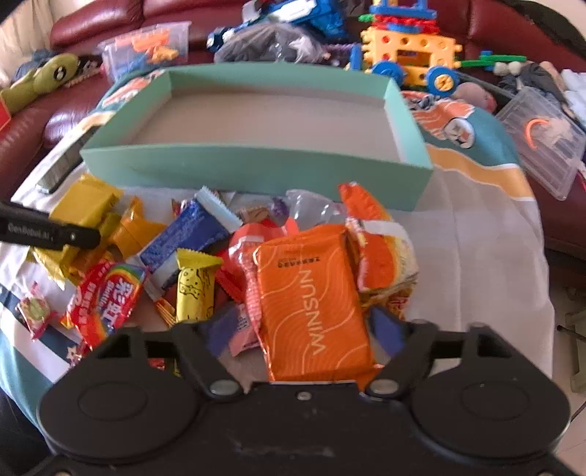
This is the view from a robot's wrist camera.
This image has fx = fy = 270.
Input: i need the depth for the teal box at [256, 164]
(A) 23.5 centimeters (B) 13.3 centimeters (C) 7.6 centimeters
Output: (A)
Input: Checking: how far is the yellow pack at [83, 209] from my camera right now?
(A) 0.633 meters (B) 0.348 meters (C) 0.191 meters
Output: (C)
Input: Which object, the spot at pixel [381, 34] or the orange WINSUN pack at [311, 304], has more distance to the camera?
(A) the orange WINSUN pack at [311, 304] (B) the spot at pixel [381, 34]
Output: (B)
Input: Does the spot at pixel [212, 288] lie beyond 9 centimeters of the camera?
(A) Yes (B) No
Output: (A)
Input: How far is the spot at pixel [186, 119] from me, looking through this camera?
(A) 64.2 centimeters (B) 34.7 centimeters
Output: (B)
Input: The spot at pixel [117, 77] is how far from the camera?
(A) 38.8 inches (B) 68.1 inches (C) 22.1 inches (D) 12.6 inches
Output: (C)
